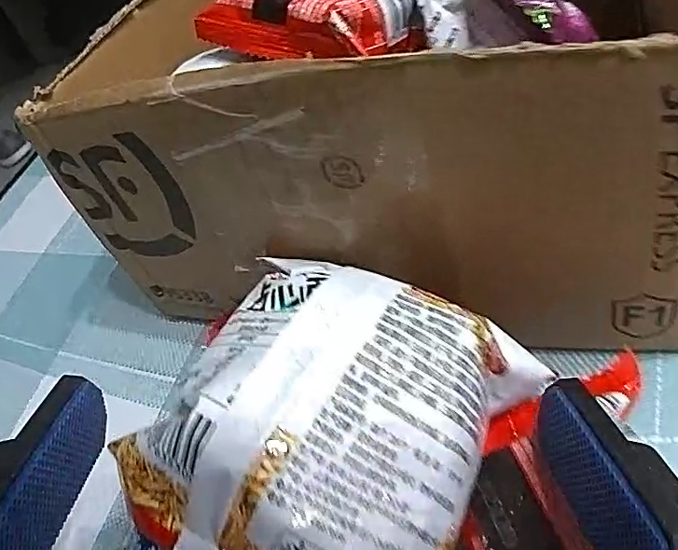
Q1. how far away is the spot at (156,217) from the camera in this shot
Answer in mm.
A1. Roughly 178 mm.

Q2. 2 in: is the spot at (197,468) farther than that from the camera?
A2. Yes.

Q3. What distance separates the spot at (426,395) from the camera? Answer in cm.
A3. Roughly 11.4 cm.

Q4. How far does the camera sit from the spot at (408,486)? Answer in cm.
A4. Roughly 10.5 cm.

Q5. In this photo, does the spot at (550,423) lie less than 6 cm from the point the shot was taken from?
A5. No.

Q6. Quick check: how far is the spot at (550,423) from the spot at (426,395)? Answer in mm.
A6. Roughly 26 mm.

